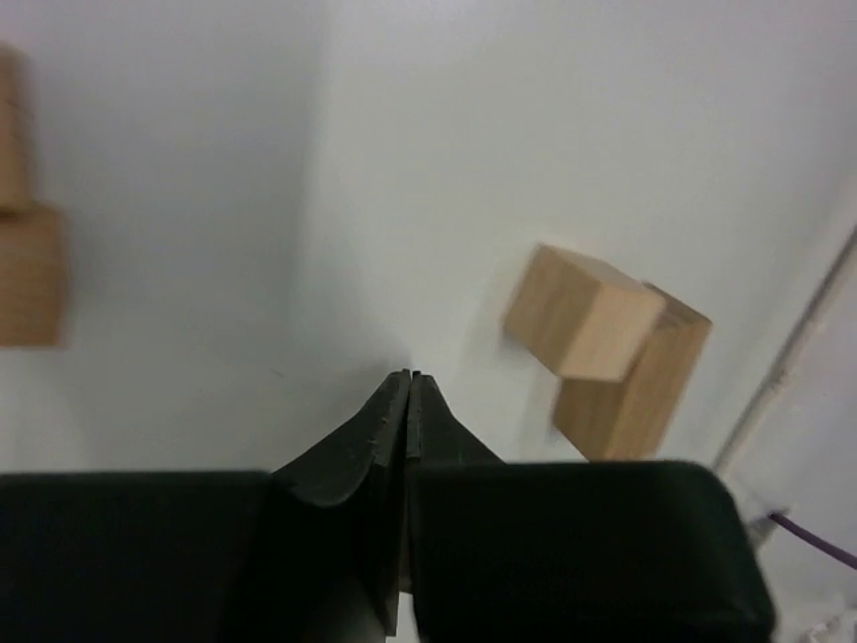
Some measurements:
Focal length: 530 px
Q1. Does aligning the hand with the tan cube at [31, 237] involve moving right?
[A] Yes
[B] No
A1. B

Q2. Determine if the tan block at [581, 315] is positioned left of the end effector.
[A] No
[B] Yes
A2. A

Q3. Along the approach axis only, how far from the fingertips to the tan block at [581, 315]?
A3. 1.2 centimeters

